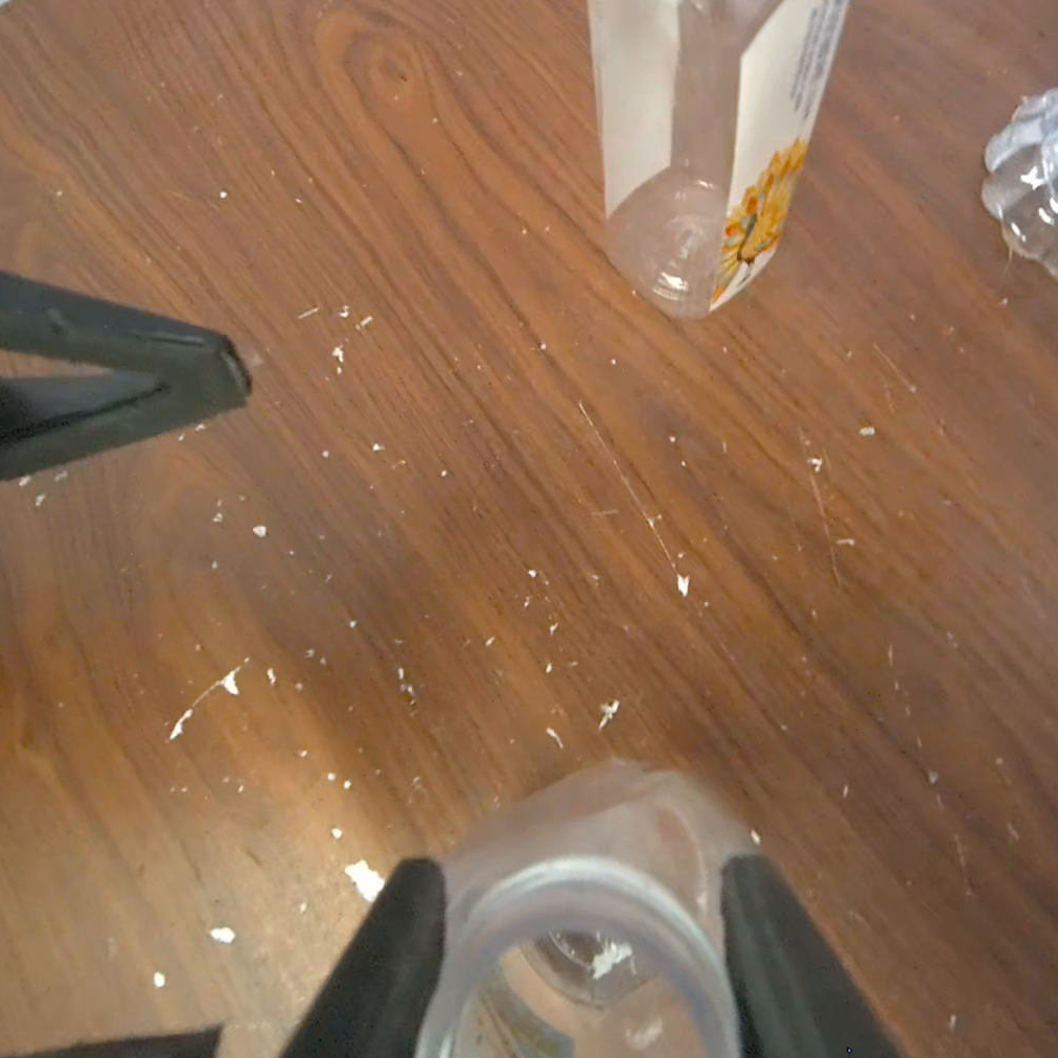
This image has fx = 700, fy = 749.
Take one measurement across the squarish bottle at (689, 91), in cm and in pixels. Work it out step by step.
Actual span ≈ 6.9 cm
Edges: (597, 91), (823, 91)
Span in pixels = 823 − 597 = 226 px
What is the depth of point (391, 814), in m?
0.239
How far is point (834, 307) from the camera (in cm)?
29.1
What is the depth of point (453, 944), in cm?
9.1
